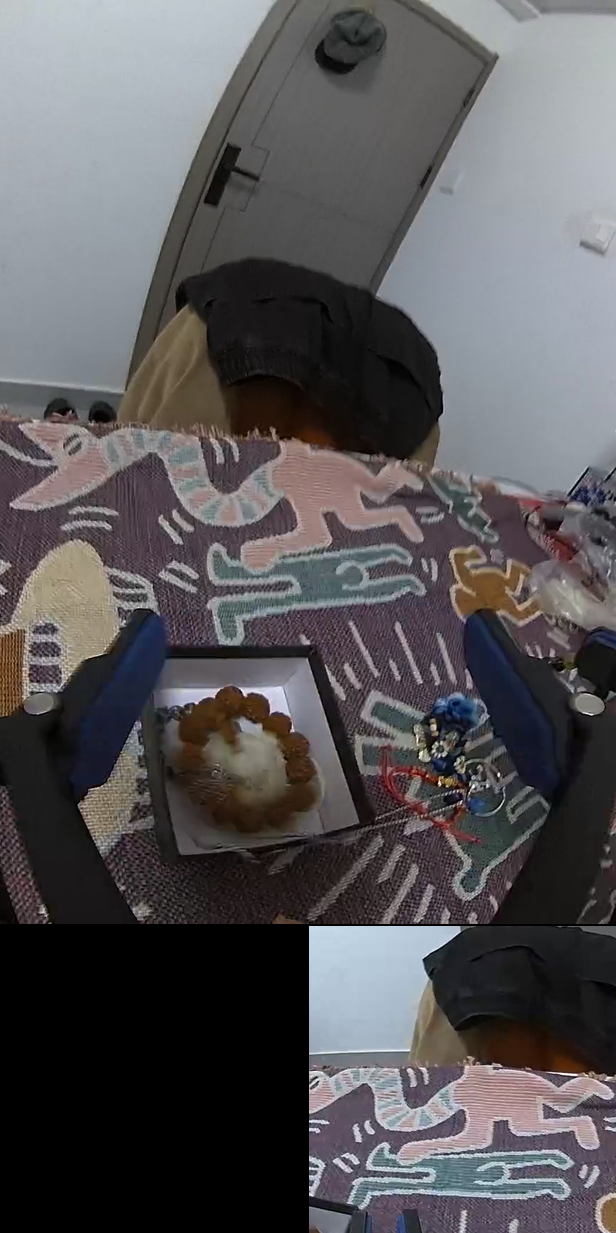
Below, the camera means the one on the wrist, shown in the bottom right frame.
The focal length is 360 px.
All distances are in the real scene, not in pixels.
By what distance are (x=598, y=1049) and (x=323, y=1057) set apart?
166.6 cm

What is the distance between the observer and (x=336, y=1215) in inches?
10.42

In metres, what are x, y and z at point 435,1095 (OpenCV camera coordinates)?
(-0.035, 0.020, 0.463)

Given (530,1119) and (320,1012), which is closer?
(530,1119)

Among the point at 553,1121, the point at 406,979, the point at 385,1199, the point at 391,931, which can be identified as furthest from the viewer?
the point at 406,979

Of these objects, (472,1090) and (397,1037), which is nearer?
(472,1090)

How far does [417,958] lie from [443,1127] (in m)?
1.363

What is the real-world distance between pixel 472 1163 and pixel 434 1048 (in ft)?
1.033

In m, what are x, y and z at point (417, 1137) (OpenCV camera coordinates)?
(-0.052, 0.067, 0.409)

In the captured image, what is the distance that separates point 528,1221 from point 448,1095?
20.0 centimetres

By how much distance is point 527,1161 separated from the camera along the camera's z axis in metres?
0.377

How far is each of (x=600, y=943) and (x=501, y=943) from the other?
201mm

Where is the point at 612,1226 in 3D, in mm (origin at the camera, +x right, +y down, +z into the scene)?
(152, 133, 305)

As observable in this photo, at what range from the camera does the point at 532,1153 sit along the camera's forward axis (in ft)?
1.272

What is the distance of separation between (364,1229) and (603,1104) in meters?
0.406

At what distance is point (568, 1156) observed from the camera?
1.257ft

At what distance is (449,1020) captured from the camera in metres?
0.621

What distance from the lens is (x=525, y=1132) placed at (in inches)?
16.36

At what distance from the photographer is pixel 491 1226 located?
30.9cm

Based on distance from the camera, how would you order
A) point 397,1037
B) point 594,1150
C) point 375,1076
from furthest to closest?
point 397,1037 → point 375,1076 → point 594,1150

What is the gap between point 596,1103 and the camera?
0.446m

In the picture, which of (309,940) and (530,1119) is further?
(309,940)

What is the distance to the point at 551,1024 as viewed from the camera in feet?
2.146
